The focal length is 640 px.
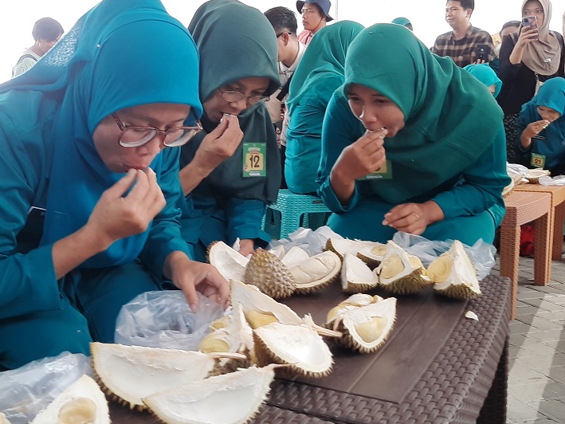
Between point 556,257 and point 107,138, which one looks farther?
point 556,257

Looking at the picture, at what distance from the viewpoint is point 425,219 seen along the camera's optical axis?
2116 millimetres

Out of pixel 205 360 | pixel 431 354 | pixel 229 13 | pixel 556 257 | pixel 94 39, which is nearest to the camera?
pixel 205 360

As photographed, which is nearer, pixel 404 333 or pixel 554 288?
pixel 404 333

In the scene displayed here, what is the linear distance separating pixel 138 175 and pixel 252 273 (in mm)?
328

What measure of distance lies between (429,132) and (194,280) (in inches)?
45.4

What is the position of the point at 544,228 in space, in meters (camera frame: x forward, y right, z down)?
(3.83, 1.50, 0.09)

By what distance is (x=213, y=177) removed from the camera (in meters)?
2.16

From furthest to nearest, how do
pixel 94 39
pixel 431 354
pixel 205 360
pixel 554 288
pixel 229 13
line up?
pixel 554 288
pixel 229 13
pixel 94 39
pixel 431 354
pixel 205 360

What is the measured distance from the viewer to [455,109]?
2.22m

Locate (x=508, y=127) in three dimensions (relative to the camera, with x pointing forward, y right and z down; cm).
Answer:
(487, 165, -62)

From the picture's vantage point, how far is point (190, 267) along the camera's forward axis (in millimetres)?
1428

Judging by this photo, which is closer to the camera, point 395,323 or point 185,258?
point 395,323

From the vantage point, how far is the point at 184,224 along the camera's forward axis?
2114 mm

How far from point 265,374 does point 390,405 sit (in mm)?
196

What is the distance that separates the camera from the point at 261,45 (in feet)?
6.58

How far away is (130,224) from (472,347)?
2.11 feet

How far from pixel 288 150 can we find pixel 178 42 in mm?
1793

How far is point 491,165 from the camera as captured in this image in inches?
91.0

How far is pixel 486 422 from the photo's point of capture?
163 cm

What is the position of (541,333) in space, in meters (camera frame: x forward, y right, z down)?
(3.12, 1.20, 0.56)

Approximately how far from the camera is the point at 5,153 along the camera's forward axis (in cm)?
122

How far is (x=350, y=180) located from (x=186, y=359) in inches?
51.7
